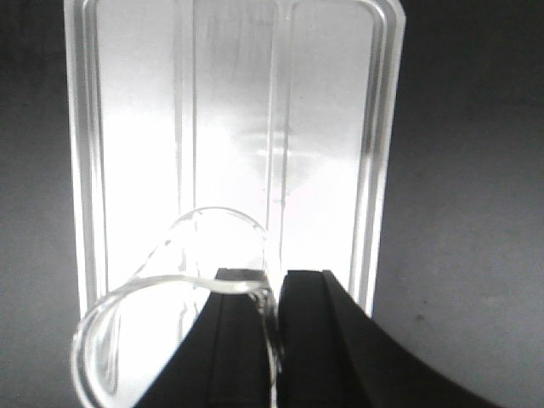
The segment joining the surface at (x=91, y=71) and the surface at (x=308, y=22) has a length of 10.4 cm.
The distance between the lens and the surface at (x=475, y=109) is 20.6 cm.
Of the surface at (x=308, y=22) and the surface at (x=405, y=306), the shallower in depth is the surface at (x=308, y=22).
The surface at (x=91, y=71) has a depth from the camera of 19.9 cm.
